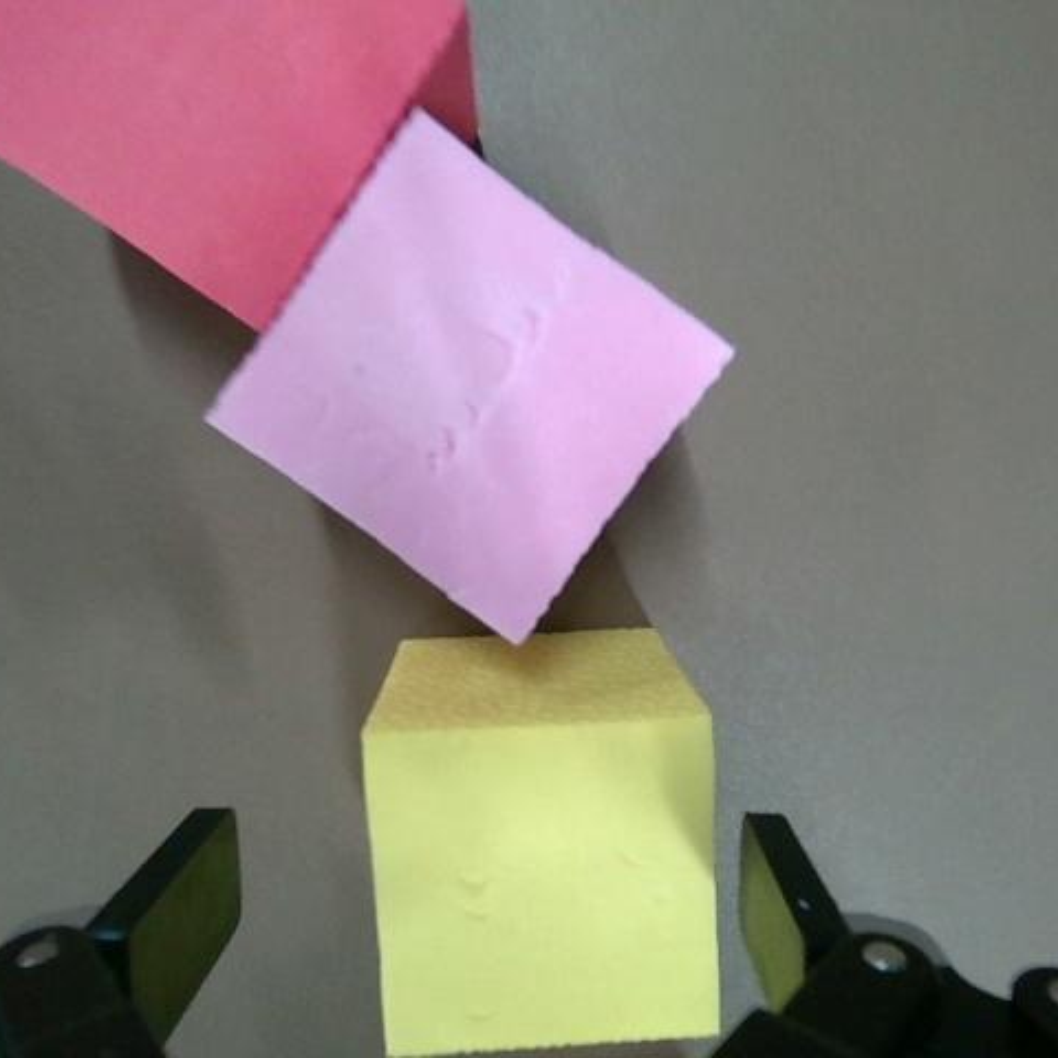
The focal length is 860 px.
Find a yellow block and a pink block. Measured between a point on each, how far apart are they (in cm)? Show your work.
Yellow block: pixel (538, 772), depth ≈ 14.5 cm
Pink block: pixel (470, 380), depth ≈ 13.7 cm
Offset in the image plane ≈ 6.6 cm
Depth offset = 14.5 - 13.7 = 0.8 cm
Total distance = √(offset in the image plane² + depth offset²) = √(6.6² + 0.8²) = 6.6 cm
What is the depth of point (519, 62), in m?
0.187
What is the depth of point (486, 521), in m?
0.140
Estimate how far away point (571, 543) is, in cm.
14.1
